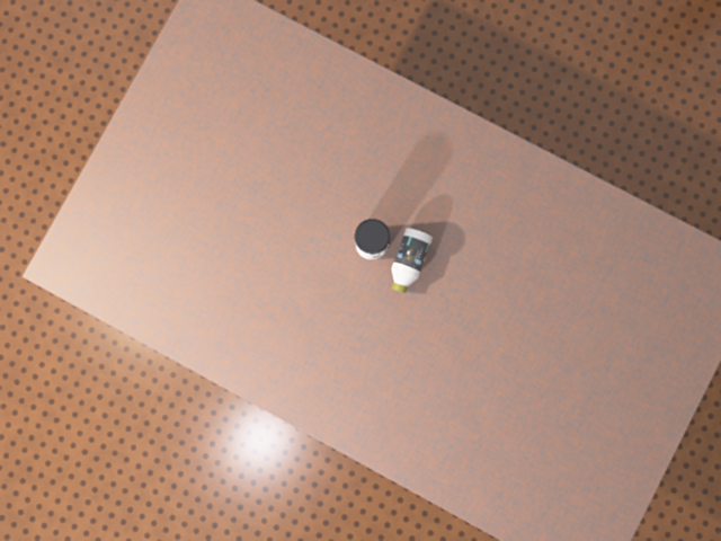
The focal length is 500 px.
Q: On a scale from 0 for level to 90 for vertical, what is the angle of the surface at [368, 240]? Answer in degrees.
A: 0 deg
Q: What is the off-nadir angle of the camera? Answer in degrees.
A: 3 deg
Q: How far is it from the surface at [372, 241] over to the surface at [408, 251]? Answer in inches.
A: 4 inches
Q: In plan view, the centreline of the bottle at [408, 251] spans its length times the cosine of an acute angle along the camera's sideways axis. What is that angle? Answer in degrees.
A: 70 deg
